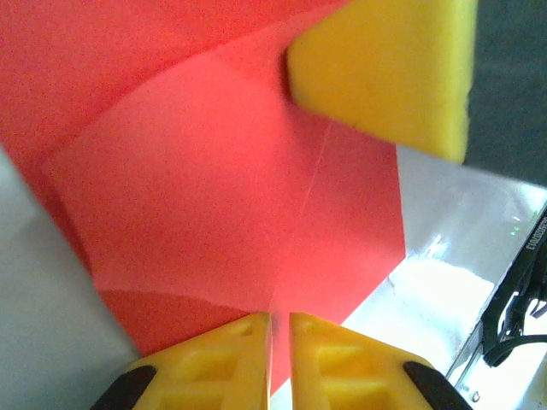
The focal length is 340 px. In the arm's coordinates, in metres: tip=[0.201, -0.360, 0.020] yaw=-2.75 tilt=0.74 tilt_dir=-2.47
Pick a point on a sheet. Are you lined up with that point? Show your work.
Sheet: at (214, 171)
Spot straight below the gripper: (272, 324)
Error right in the image ≈ -0.017 m
Error up in the image ≈ 0.046 m
Image right, in the arm's axes = (cos(yaw), sin(yaw)) = (cos(-2.75), sin(-2.75)) = (-0.924, -0.382)
Image up, in the arm's axes = (-sin(yaw), cos(yaw)) = (0.382, -0.924)
Move = error right × image right + error up × image up = -0.017 × (-0.924, -0.382) + 0.046 × (0.382, -0.924) = (0.033, -0.036) m
Goal = tip + move = (0.201, -0.360) + (0.033, -0.036) = (0.234, -0.396) m
Distance to move = √(0.033² + (-0.036)²) = 0.049 m
Lined up (within 0.02 m)? 0.049 ≥ 0.02, so no
